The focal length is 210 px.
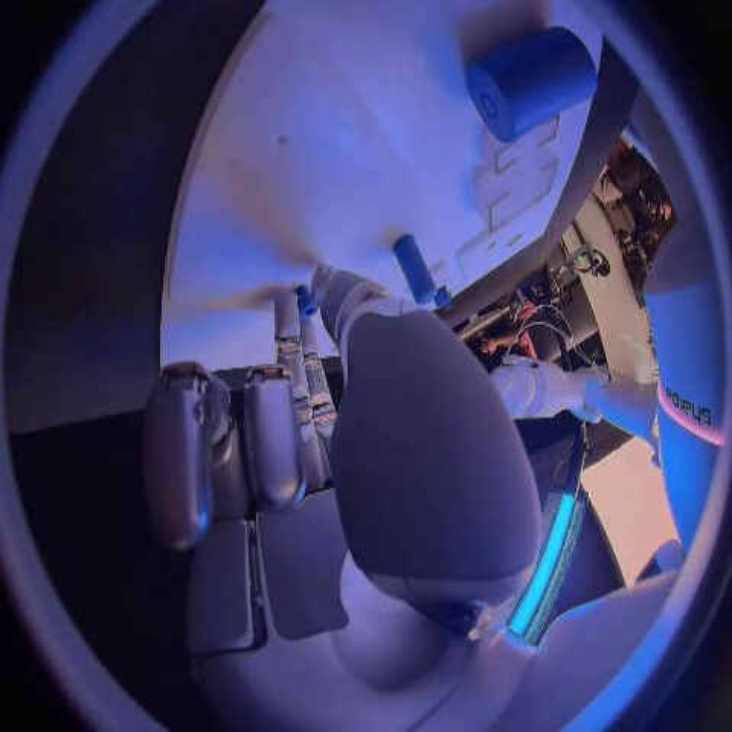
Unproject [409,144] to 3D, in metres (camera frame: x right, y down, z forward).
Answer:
(0.024, -0.088, 0.078)

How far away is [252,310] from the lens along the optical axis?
0.14 metres

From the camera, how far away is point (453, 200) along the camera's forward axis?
126 millimetres

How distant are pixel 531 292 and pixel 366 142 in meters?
0.82

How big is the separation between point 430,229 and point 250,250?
13.3 centimetres

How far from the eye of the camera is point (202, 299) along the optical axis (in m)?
0.10

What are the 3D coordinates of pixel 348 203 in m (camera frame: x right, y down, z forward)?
(-0.007, -0.070, 0.099)

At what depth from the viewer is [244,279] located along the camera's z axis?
109 mm

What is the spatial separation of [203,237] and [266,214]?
0.102 ft

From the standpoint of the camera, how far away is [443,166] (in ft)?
0.32

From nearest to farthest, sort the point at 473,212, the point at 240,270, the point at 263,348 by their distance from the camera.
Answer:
the point at 240,270, the point at 473,212, the point at 263,348

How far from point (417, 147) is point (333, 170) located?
0.148 ft

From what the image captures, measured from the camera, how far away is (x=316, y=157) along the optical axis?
0.07 m

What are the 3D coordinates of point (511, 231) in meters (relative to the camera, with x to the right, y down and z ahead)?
(0.177, -0.127, 0.187)

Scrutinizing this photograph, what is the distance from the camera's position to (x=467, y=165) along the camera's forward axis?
3.87 inches

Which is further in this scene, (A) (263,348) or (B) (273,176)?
(A) (263,348)

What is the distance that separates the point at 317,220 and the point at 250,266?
4.3 cm

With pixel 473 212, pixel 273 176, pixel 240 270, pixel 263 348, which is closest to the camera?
pixel 273 176

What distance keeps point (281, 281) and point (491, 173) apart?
0.506 feet

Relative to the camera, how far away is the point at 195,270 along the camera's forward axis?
8.2cm

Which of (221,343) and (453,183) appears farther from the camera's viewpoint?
(221,343)

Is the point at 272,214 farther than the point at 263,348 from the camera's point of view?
No

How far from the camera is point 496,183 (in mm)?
102
